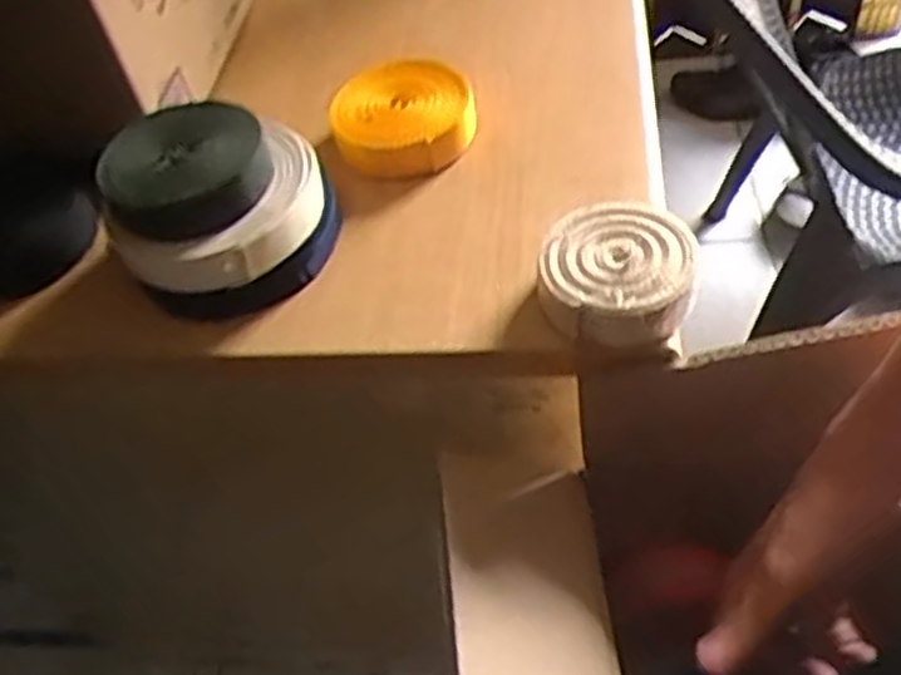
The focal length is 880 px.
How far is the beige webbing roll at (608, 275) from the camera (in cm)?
45.5
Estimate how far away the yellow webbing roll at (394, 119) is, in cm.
55.6
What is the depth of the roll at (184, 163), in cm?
47.9
